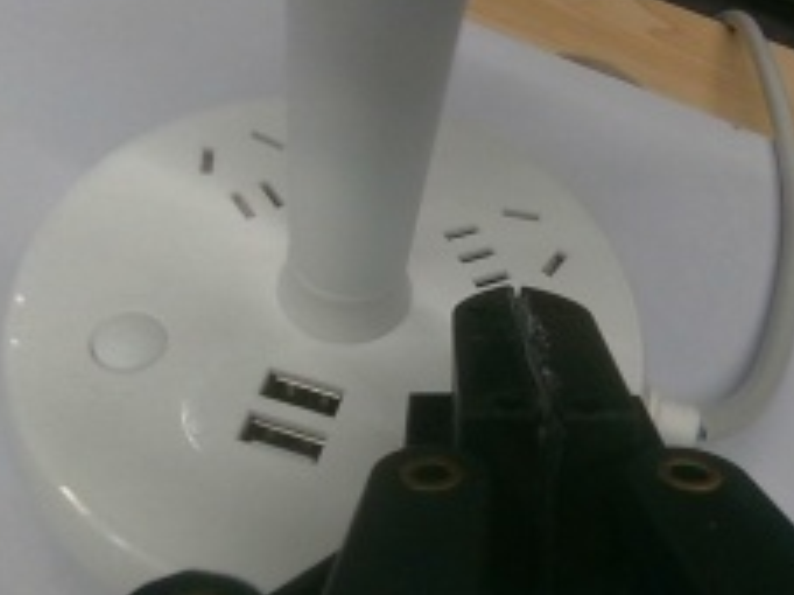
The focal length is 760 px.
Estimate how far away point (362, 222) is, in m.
0.115
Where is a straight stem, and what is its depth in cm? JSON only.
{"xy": [376, 106], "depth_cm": 9.9}
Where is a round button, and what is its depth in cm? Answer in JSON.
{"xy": [131, 337], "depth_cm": 12.8}
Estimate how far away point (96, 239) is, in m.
0.139
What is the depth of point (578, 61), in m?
0.286
